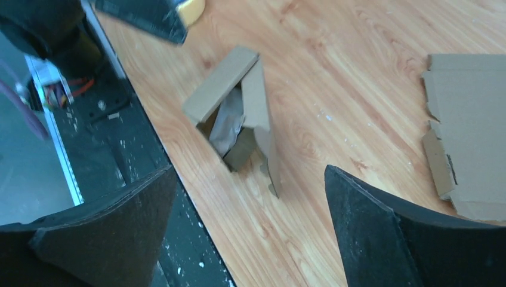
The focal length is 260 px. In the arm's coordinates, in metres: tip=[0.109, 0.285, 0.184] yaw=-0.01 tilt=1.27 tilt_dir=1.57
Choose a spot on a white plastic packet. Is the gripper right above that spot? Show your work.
White plastic packet: pixel (229, 122)
Where the gripper would land: (255, 211)
Error right in the picture ≈ -0.023 m
Error up in the picture ≈ 0.085 m
Picture right, in the arm's axes = (cos(yaw), sin(yaw)) = (cos(-0.01), sin(-0.01)) = (1.000, -0.010)
Picture up, in the arm's axes = (-sin(yaw), cos(yaw)) = (0.010, 1.000)
Move = error right * picture right + error up * picture up = -0.023 * (1.000, -0.010) + 0.085 * (0.010, 1.000) = (-0.022, 0.085) m
Goal = tip + move = (0.109, 0.285) + (-0.022, 0.085) = (0.087, 0.370) m
Length of the move = sqrt((-0.022)^2 + 0.085^2) = 0.088 m
Lined up (within 0.02 m)? 0.088 >= 0.02, so no
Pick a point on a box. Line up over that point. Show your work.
Box: pixel (237, 73)
Where the gripper would land: (255, 211)
Error right in the picture ≈ -0.007 m
Error up in the picture ≈ 0.101 m
Picture right, in the arm's axes = (cos(yaw), sin(yaw)) = (cos(-0.01), sin(-0.01)) = (1.000, -0.010)
Picture up, in the arm's axes = (-sin(yaw), cos(yaw)) = (0.010, 1.000)
Move = error right * picture right + error up * picture up = -0.007 * (1.000, -0.010) + 0.101 * (0.010, 1.000) = (-0.006, 0.101) m
Goal = tip + move = (0.109, 0.285) + (-0.006, 0.101) = (0.103, 0.386) m
Length of the move = sqrt((-0.006)^2 + 0.101^2) = 0.101 m
Lined up before moving (within 0.02 m)? 0.101 >= 0.02, so no
